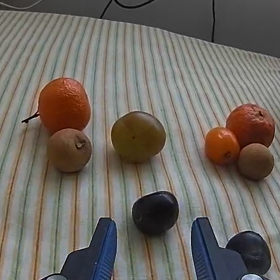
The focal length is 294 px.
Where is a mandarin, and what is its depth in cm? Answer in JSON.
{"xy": [63, 104], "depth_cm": 17.2}
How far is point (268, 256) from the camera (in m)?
0.136
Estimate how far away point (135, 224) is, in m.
0.153
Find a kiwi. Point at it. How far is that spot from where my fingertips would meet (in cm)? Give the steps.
Where the fingertips would meet: pixel (153, 227), depth ≈ 13.1 cm
Kiwi: pixel (255, 161), depth ≈ 19.2 cm
Ahead = object depth - fingertip depth = 19.2 - 13.1 = 6.1 cm
Right of the fingertips ≈ 6.9 cm
Down from the fingertips ≈ -2.8 cm
Straight-line distance = √(ahead² + right² + down²) = √(6.1² + 6.9² + (-2.8)²) = 9.6 cm
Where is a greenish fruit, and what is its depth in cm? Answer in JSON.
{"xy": [137, 136], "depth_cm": 17.8}
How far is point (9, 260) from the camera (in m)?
0.120
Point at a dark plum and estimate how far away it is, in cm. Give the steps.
Location: (154, 212)
Edges: (134, 222), (178, 205)
Apparent size = √((178 - 134)² + (222 - 205)²) = 47 px
True size ≈ 2.4 cm
Distance = focal length · true size / apparent size = 294 · 2.4 / 47 = 15.0 cm
